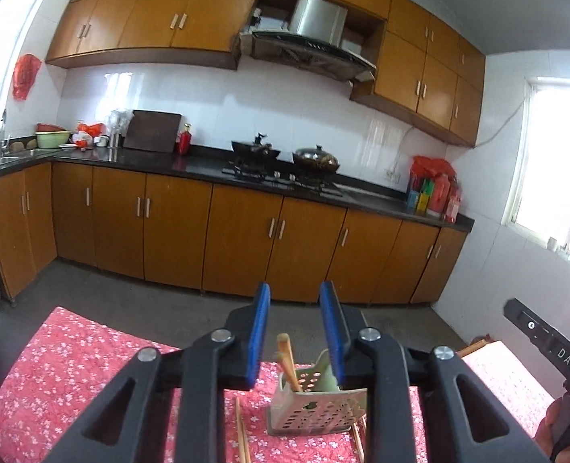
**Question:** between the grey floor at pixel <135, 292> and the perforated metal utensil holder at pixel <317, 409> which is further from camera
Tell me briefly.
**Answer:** The grey floor is further away.

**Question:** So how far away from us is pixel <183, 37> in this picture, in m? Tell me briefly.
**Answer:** Its depth is about 1.05 meters.

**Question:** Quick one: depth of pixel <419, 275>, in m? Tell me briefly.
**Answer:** 1.68 meters from the camera.

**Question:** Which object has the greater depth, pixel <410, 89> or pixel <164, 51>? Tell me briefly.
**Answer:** I'd go with pixel <410, 89>.

